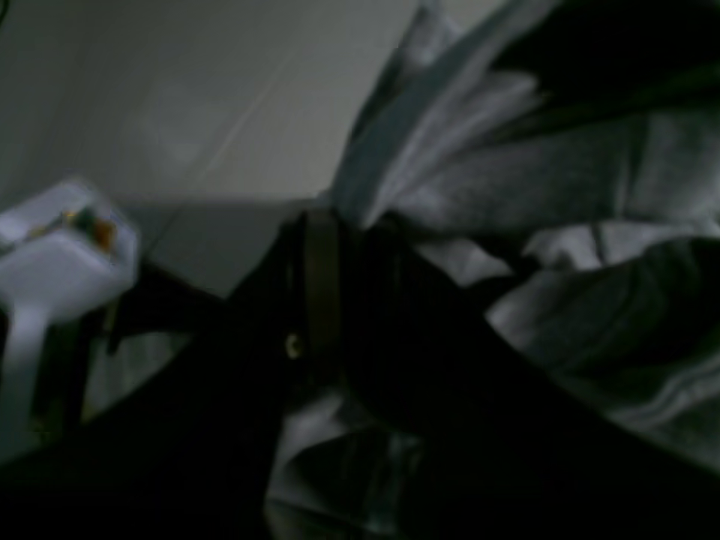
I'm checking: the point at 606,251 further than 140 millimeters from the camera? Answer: yes
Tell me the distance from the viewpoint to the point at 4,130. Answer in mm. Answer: approximately 310 millimeters
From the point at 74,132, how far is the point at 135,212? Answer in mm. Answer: approximately 91 millimeters
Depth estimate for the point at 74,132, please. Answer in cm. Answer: approximately 29.6 centimeters
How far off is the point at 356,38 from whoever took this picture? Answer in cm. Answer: approximately 27.1 centimeters
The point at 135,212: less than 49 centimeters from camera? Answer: yes
